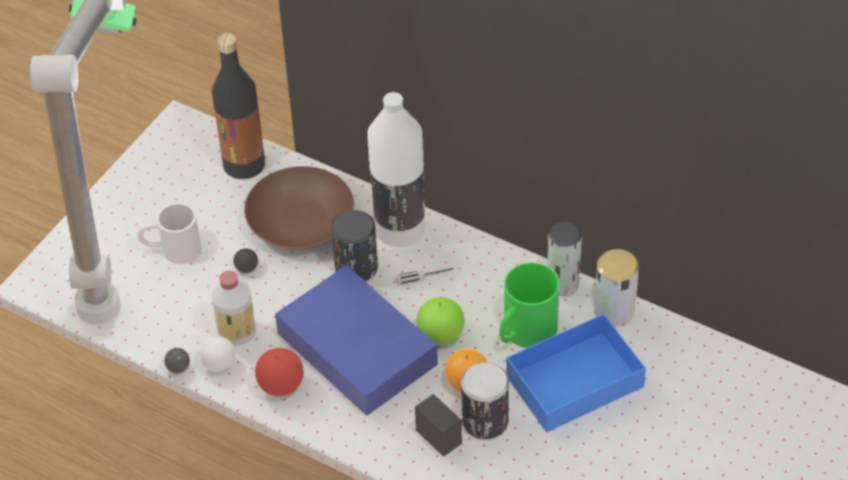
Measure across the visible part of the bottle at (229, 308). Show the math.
Physical size ≈ 6.1 cm
Edges: (214, 311), (252, 304)
Size in the image = sqrt((252 - 214)^2 + (311 - 304)^2) = 39 px
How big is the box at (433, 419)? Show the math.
Physical size ≈ 9.4 cm
Edges: (418, 404), (459, 445)
Size in the image = sqrt((459 - 418)^2 + (445 - 404)^2) = 58 px
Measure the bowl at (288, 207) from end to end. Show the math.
Physical size ≈ 18.7 cm
Edges: (244, 207), (353, 207)
Size in the image = 353 - 244 = 109 px
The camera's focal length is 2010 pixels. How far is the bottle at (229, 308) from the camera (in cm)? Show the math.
Distance from the camera = focal length * physical size / size in the image = 2010 * 6.1 / 39 = 314.4 cm
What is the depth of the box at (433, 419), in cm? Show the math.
Distance from the camera = focal length * physical size / size in the image = 2010 * 9.4 / 58 = 325.8 cm
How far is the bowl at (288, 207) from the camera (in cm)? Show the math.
Distance from the camera = focal length * physical size / size in the image = 2010 * 18.7 / 109 = 344.8 cm
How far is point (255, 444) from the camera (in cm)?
415.9
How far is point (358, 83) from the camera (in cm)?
394.5
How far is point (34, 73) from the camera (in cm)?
299.2
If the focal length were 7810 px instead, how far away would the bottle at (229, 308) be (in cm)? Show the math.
Distance from the camera = focal length * physical size / size in the image = 7810 * 6.1 / 39 = 1221.6 cm
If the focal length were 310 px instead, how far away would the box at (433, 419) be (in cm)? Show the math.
Distance from the camera = focal length * physical size / size in the image = 310 * 9.4 / 58 = 50.2 cm
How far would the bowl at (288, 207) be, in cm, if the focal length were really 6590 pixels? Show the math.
Distance from the camera = focal length * physical size / size in the image = 6590 * 18.7 / 109 = 1130.6 cm
